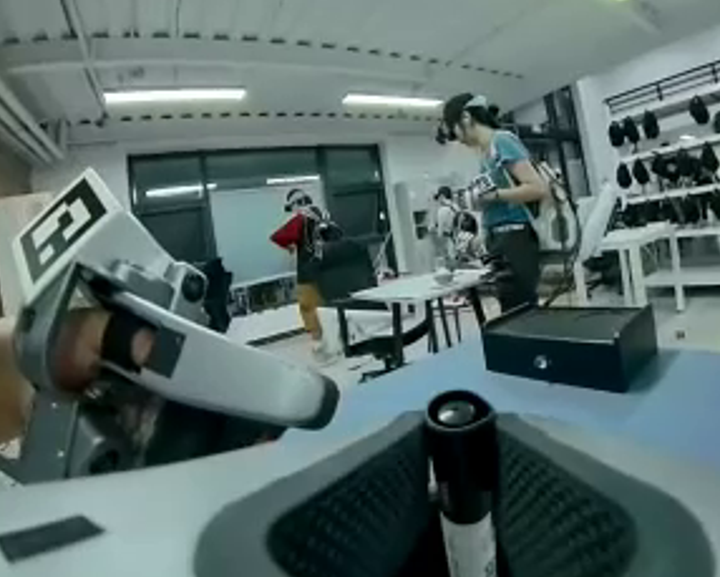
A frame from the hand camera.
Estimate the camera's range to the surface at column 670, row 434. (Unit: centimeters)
29.9 cm
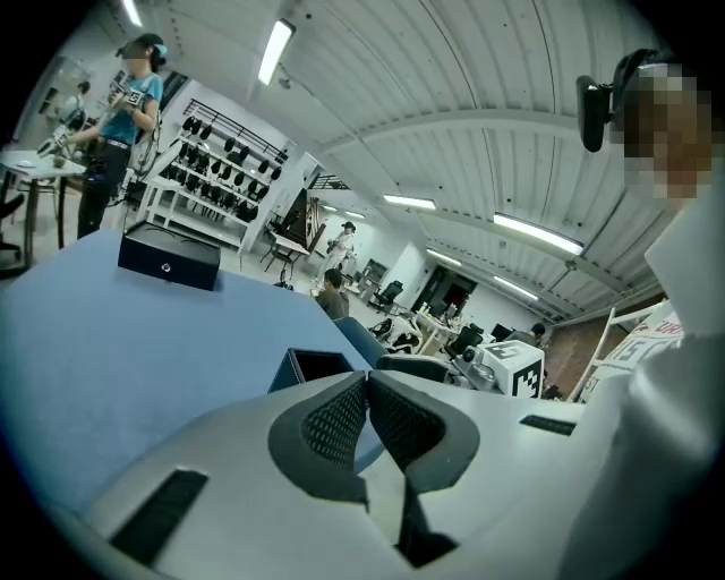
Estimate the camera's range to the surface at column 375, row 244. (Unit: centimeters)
478.7 cm
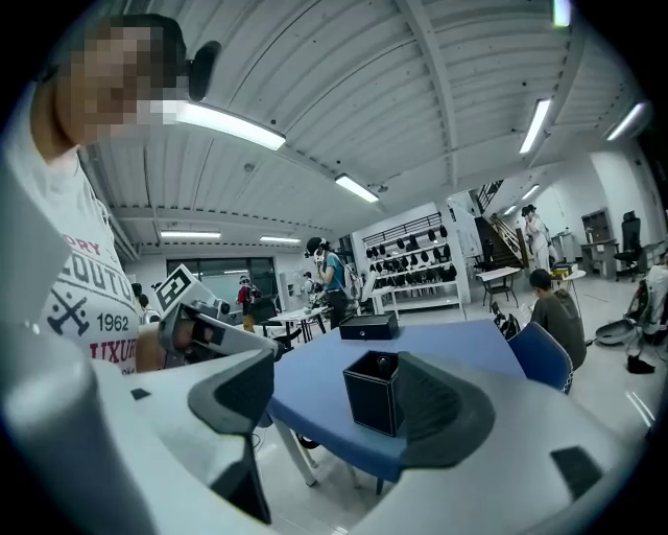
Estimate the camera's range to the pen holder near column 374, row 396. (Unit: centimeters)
20.0 cm
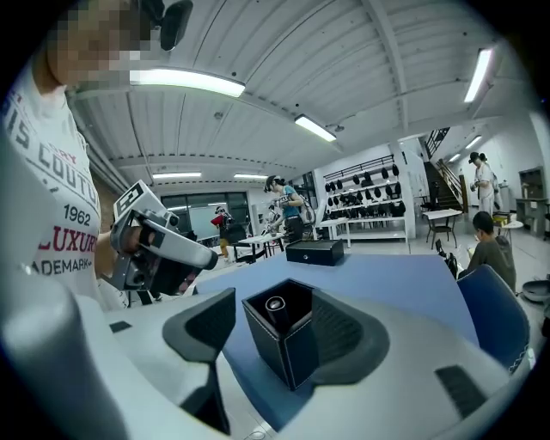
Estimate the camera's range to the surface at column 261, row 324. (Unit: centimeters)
11.1 cm
